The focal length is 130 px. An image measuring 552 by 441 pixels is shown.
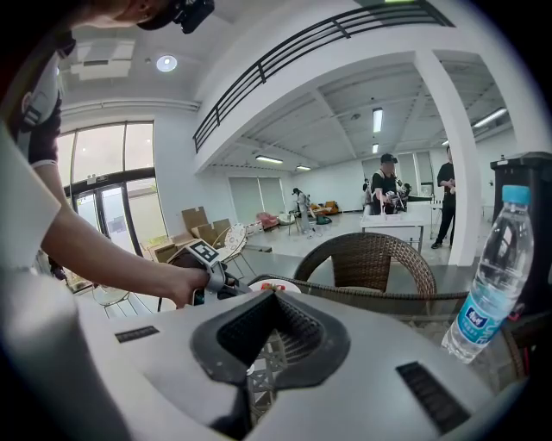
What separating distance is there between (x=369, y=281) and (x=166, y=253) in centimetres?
298.1

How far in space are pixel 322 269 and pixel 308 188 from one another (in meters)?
5.274

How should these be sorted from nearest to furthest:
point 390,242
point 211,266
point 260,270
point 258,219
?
point 211,266 < point 390,242 < point 260,270 < point 258,219

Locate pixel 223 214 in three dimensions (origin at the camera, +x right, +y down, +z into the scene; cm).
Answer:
(-168.2, -36.3, 397.6)

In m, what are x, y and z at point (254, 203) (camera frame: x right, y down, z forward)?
(-0.846, -0.848, 4.996)

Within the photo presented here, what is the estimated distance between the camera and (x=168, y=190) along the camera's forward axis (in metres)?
2.790

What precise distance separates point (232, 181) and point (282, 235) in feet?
8.332

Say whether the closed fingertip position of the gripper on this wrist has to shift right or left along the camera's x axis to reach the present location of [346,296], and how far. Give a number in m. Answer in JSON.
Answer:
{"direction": "right", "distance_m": 0.153}

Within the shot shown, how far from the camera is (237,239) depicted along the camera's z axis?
1.364 meters

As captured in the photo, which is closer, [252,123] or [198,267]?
[198,267]

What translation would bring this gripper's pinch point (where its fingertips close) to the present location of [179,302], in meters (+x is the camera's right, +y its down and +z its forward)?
(-0.156, 0.078, 0.064)

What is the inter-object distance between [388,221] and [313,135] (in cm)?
291.0

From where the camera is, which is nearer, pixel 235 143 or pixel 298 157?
pixel 235 143

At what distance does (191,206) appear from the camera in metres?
3.260

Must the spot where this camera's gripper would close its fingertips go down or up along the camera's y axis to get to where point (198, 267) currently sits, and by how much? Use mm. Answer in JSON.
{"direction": "down", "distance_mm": 26}

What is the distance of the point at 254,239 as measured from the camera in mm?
4184

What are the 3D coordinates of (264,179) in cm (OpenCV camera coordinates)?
(-51.5, -193.9, 530.6)

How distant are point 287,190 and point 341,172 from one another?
258.2cm

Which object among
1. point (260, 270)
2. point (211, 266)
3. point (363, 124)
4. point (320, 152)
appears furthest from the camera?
point (320, 152)

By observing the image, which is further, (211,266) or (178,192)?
(178,192)

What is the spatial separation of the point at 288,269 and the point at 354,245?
1.151m

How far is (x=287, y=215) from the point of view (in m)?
5.720

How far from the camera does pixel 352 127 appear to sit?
251.1 centimetres

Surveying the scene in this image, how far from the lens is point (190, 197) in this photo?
321.3 cm

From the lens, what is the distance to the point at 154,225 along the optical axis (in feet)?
8.989

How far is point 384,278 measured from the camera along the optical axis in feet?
1.400

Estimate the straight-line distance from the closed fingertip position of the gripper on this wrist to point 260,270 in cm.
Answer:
167.4
